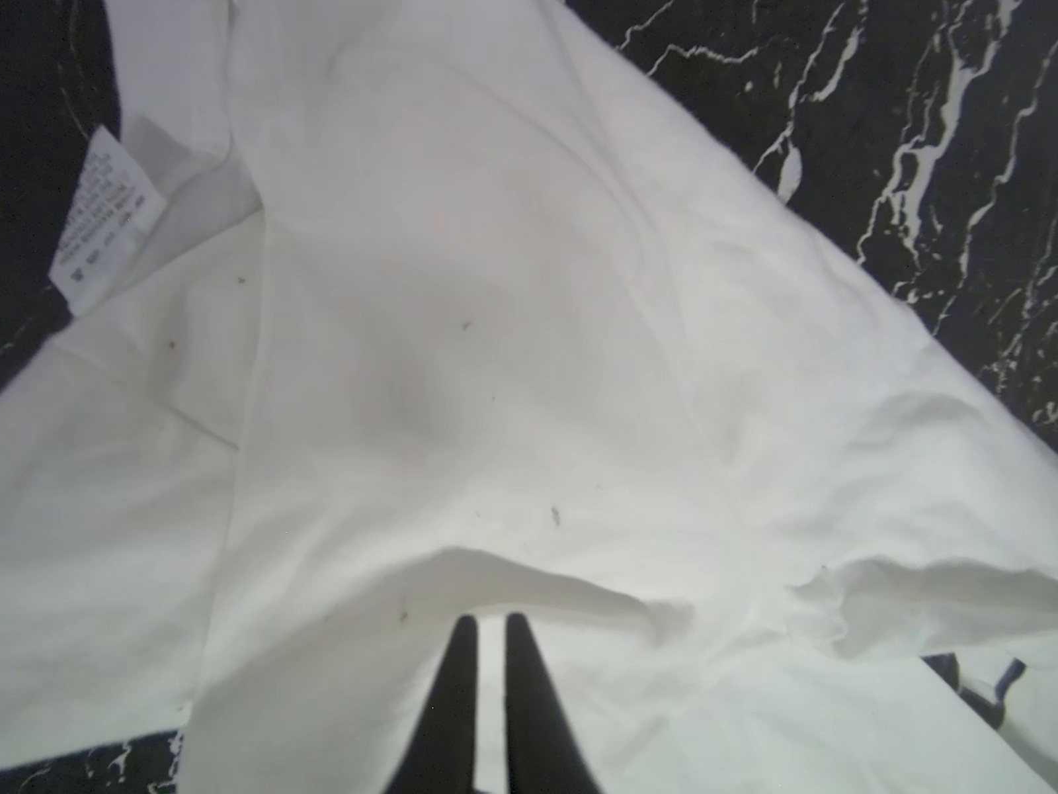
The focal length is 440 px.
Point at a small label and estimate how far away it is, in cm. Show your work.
Pixel: (118, 205)
Edge pixels: (82, 313), (132, 158)
Size in pixels = sqrt((132 - 82)^2 + (313 - 158)^2) = 163 px
Real size: about 3.5 cm
Distance from the camera = focal length * real size / size in pixels = 440 * 3.5 / 163 = 9.4 cm
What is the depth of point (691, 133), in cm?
13.3
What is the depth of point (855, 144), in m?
0.157
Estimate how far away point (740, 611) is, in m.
0.159
